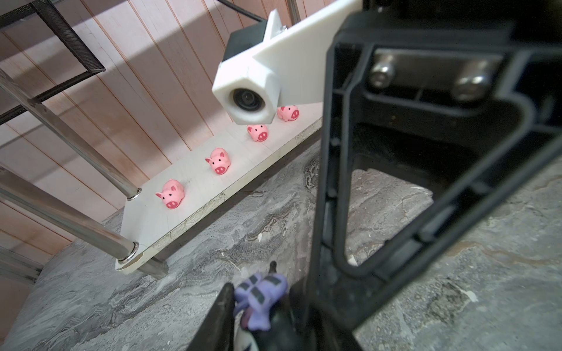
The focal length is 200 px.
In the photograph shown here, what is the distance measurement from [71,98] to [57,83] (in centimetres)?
3.3

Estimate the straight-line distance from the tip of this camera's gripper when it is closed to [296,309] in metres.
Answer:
0.02

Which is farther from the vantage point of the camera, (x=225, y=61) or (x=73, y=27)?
(x=73, y=27)

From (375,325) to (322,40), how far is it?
209 millimetres

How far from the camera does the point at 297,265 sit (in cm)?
23.7

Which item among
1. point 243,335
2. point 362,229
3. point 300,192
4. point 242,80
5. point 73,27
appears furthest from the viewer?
point 73,27

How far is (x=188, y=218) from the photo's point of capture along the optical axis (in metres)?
0.27

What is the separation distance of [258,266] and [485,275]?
0.727 ft

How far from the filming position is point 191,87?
50.8 cm

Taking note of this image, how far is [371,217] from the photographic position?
24.1cm

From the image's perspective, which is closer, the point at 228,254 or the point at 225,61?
the point at 225,61

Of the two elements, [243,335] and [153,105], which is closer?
[243,335]

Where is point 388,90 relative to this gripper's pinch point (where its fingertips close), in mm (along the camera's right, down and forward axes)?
(32, -74, -39)

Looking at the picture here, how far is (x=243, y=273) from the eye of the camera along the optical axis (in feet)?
0.84

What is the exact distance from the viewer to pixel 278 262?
0.815 feet

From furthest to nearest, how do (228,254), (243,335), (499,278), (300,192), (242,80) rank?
(300,192) > (228,254) > (499,278) > (242,80) > (243,335)

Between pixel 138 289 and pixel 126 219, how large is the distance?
10.9cm

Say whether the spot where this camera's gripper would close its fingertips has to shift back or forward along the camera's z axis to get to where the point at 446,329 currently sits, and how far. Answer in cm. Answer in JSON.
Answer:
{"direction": "forward", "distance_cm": 6.0}

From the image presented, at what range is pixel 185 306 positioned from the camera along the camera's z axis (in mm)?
258

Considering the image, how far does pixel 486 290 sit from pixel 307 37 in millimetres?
227

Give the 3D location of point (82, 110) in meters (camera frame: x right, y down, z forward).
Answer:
(-0.429, -0.144, 0.435)

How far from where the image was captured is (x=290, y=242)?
0.854 feet

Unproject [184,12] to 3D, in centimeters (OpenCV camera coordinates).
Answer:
(-20.6, -35.4, 44.3)

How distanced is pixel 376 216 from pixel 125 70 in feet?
1.87

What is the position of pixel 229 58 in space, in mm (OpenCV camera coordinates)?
(-24, -58, 100)

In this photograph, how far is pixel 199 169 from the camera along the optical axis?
0.35 metres

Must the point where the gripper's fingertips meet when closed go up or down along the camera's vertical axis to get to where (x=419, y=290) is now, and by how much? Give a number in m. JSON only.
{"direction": "down", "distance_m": 0.044}
